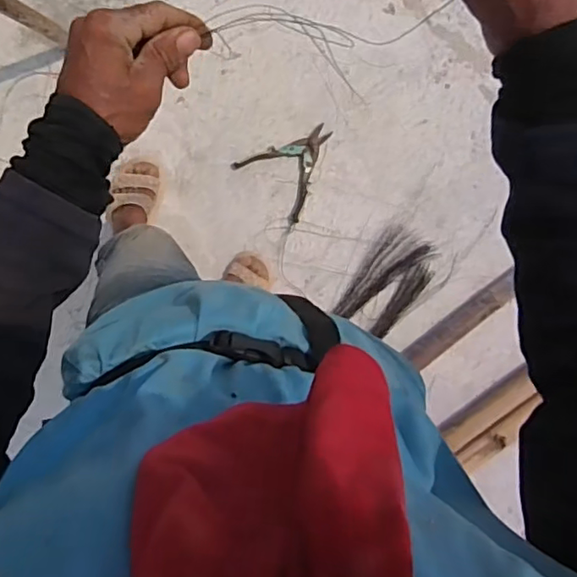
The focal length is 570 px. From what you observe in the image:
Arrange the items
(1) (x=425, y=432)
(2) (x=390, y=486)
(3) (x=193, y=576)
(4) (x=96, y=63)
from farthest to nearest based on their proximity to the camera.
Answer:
1. (1) (x=425, y=432)
2. (4) (x=96, y=63)
3. (2) (x=390, y=486)
4. (3) (x=193, y=576)

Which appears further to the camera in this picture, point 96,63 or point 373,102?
point 373,102

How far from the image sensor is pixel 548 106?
13.37 inches

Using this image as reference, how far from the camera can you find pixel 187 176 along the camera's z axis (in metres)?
1.294

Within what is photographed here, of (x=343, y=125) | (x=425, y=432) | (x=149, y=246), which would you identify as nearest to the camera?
(x=425, y=432)

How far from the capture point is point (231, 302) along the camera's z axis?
49.1 centimetres

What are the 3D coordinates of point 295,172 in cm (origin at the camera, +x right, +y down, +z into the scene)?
(1.4, -27.6, 135.2)

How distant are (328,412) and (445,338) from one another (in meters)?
1.214

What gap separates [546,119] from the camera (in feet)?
1.129

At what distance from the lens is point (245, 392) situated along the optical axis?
385 millimetres

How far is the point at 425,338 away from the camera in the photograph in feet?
4.608

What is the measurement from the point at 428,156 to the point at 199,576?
1.379 metres

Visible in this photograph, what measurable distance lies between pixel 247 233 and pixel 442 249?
1.576 ft

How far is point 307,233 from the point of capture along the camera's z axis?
1368 millimetres

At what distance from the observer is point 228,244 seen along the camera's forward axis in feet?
4.403

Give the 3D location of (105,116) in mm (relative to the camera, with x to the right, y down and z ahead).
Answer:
(-120, -113, 363)

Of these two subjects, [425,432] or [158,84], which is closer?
[158,84]

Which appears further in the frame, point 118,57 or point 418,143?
point 418,143

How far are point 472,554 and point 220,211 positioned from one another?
1133 mm

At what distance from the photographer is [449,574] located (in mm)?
244

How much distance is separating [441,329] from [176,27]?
1.138 metres

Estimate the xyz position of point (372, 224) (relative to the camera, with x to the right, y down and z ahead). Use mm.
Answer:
(198, -154, 1389)

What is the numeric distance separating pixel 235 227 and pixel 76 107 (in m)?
0.982
